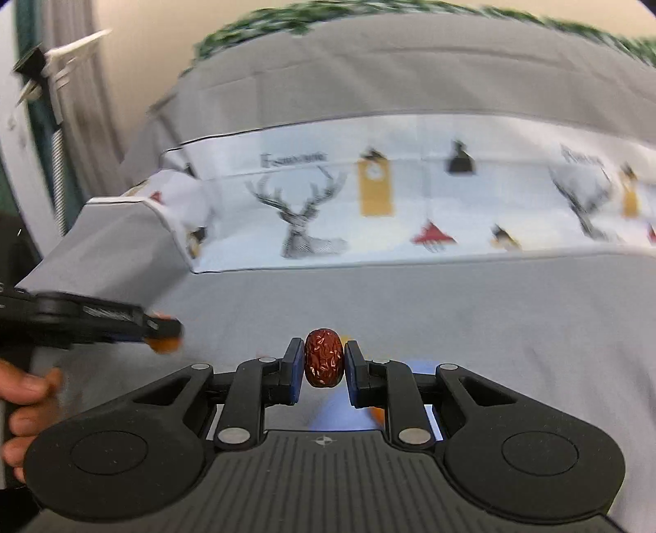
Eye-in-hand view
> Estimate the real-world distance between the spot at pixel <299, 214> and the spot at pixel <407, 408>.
The real-world distance between the spot at pixel <299, 214> and the spot at pixel <407, 408> is approximately 56.6 cm.
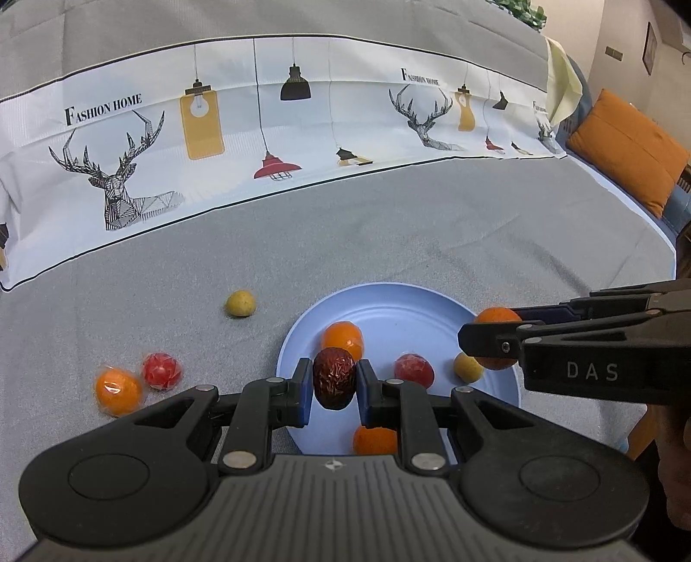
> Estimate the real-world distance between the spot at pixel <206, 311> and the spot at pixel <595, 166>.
The real-world distance between the spot at pixel <206, 311> and the spot at pixel <595, 166> is approximately 146.2 cm.
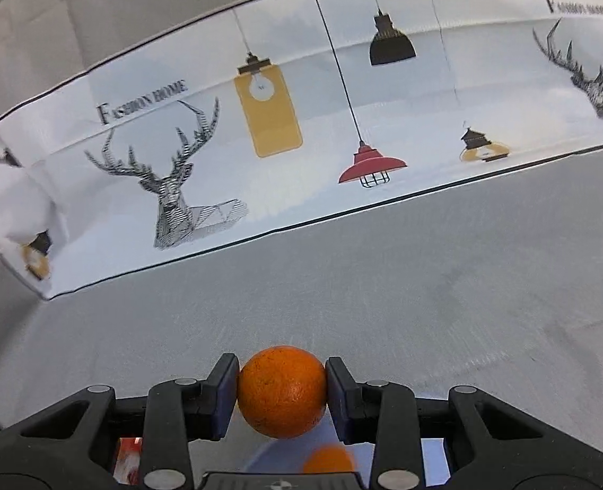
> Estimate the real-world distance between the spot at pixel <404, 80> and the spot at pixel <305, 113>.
The real-world distance between the spot at pixel <404, 80> and the spot at pixel <305, 113> is approximately 13.2 cm.
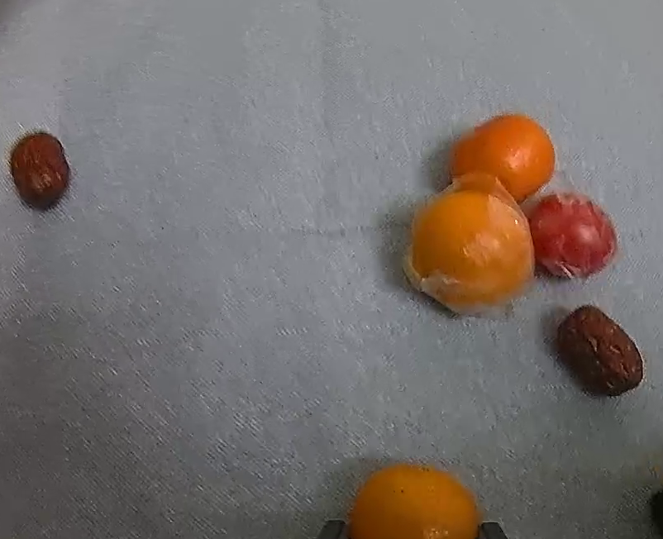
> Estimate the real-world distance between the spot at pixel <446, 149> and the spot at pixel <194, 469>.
The real-world distance between the spot at pixel <446, 149> and the spot at pixel <194, 469> is approximately 14.9 cm.
